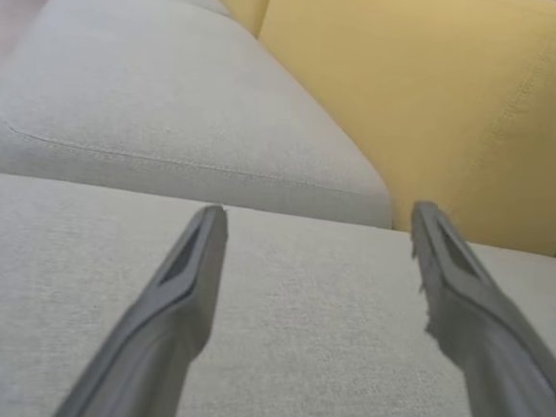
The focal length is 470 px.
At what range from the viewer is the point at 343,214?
661 millimetres

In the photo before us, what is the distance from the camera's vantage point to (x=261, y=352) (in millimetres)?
275

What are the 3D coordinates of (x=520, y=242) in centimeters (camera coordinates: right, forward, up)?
(39.6, 74.2, -5.6)

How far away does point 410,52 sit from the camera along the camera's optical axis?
2.597 ft

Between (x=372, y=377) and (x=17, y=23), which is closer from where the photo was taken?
(x=372, y=377)

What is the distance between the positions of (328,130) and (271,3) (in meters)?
0.852

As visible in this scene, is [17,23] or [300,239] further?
[17,23]

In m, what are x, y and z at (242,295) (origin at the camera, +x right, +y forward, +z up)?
(-0.023, 0.315, -0.057)

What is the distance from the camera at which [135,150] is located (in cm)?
54.7

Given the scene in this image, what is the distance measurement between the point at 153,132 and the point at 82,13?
483mm

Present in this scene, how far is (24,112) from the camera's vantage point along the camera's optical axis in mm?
531

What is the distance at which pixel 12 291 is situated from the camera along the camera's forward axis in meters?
0.263

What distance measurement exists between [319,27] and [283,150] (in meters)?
0.611

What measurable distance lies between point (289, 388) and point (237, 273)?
97 millimetres

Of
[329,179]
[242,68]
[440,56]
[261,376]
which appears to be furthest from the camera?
[242,68]

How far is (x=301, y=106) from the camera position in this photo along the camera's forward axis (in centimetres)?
84.7

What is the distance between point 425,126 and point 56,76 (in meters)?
0.533

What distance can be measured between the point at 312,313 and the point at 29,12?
2228 millimetres

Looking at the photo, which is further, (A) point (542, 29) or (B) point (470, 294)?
(A) point (542, 29)

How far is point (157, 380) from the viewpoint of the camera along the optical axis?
7.0 centimetres

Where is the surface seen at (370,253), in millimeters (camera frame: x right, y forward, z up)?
(85, 428, -41)

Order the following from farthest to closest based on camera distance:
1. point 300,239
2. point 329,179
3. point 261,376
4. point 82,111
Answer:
point 329,179 > point 82,111 > point 300,239 > point 261,376

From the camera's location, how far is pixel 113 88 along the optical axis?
2.009 feet
